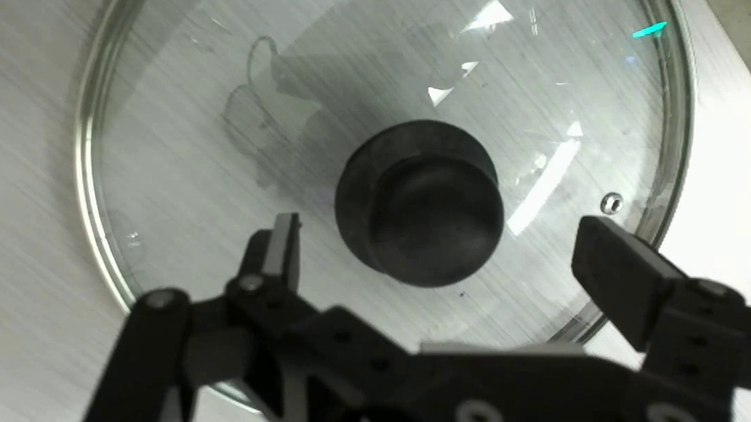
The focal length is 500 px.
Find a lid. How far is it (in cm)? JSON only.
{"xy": [298, 37], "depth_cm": 20.1}
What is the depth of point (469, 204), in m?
0.164
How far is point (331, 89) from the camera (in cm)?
20.8
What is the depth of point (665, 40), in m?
0.216
